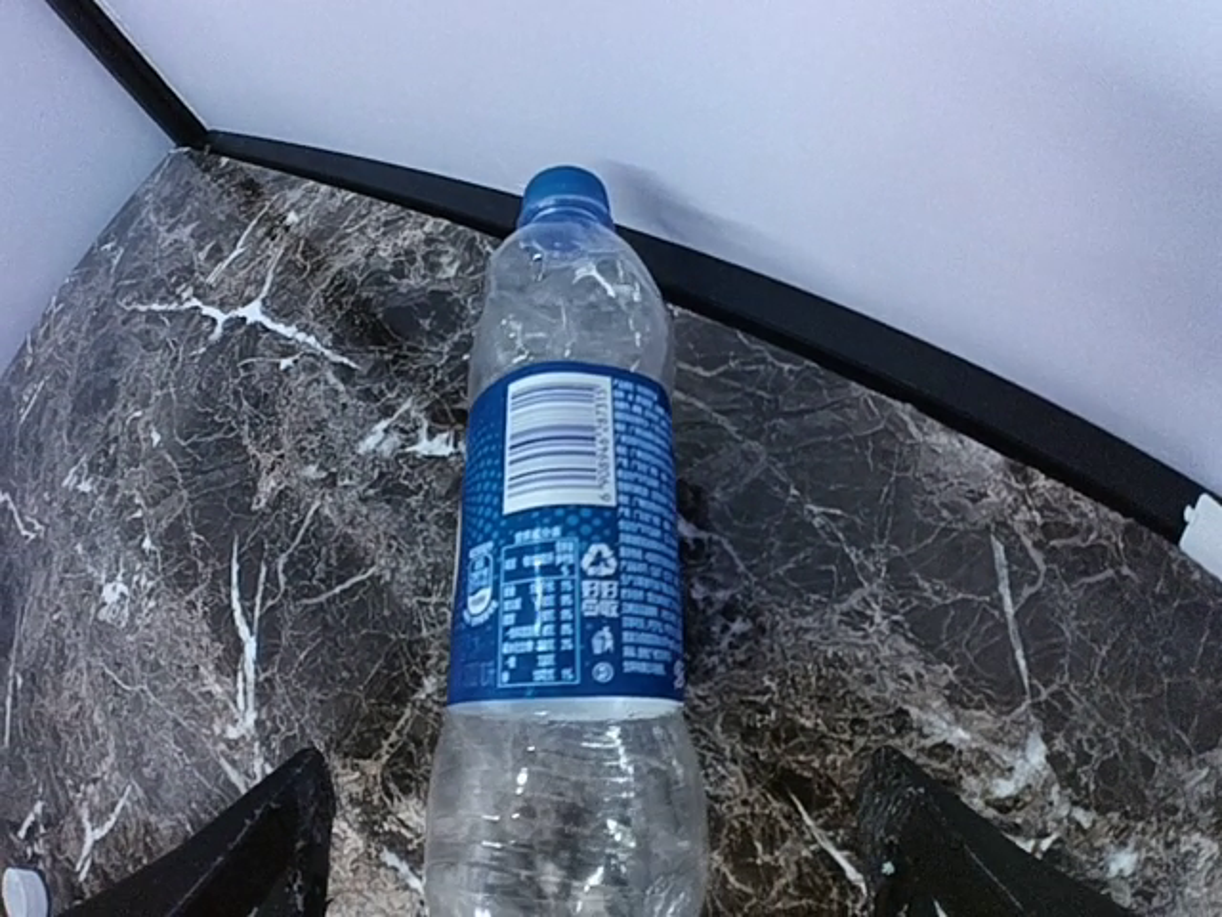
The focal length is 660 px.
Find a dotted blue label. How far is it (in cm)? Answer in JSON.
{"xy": [566, 583], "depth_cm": 13.1}
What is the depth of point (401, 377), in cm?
24.8
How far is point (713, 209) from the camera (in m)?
0.222
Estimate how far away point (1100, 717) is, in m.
0.127
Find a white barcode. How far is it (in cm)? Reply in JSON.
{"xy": [558, 411], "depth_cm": 14.7}
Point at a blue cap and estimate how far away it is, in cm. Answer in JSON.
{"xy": [562, 186], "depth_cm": 19.1}
